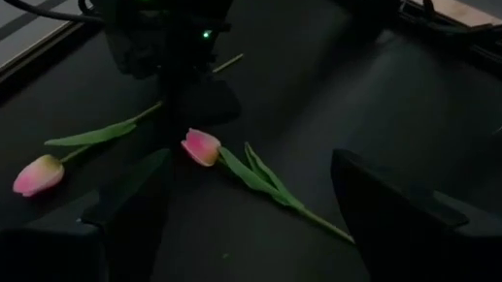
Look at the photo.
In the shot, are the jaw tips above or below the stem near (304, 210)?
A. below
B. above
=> B
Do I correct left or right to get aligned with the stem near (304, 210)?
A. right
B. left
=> A
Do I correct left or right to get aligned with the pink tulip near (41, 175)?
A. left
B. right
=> A
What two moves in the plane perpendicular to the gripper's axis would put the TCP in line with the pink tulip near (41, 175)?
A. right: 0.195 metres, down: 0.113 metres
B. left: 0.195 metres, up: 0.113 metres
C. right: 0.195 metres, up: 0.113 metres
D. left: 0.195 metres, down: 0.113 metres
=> D
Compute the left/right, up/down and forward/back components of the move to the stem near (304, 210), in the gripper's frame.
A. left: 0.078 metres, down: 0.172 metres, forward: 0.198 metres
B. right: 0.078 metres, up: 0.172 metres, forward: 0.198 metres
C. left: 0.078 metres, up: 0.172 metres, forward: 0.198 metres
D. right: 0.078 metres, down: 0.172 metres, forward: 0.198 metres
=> D
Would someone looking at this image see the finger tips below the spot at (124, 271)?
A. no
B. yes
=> A
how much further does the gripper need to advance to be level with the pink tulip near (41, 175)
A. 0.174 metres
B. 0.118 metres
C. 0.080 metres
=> A
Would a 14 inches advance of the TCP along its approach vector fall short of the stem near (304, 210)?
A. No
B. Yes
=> A
